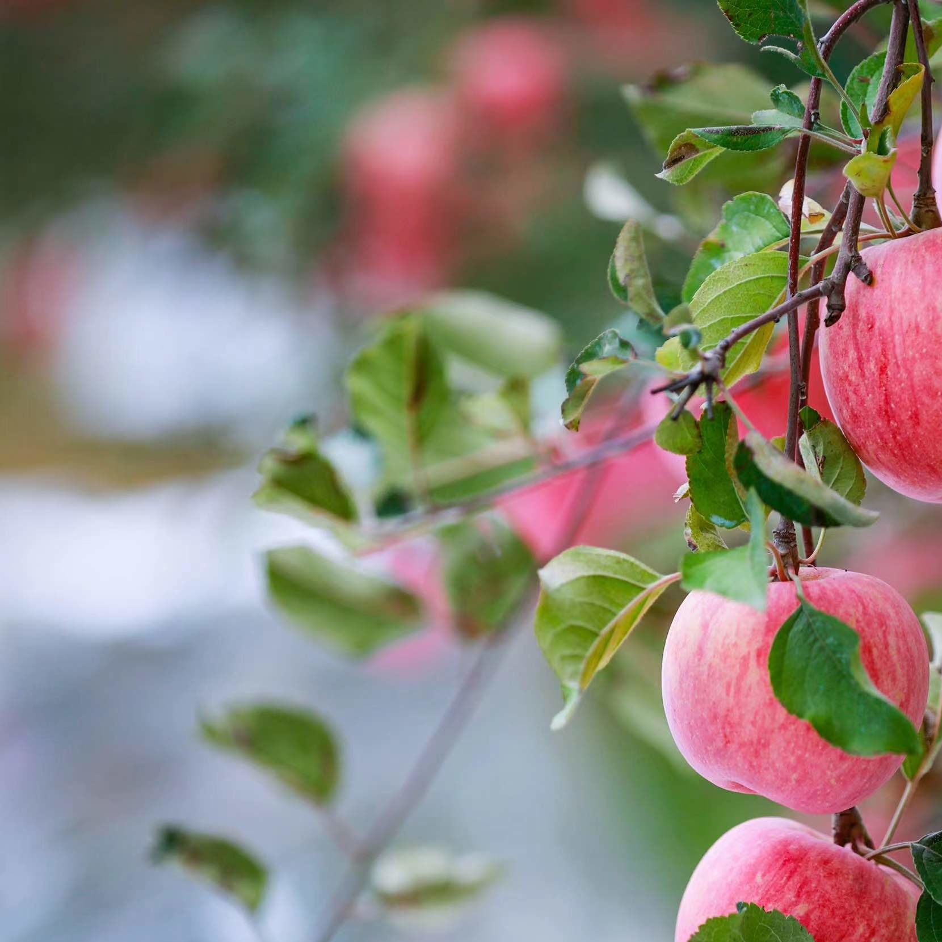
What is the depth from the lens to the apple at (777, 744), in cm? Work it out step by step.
Opposite edges: (661, 689), (929, 689)
Actual size across the view ≈ 7.7 cm
Size in the image = 929 - 661 = 268 px
Focal length ≈ 7700 px
Depth = focal length · actual size / size in the image = 7700 · 7.7 / 268 = 221.2 cm
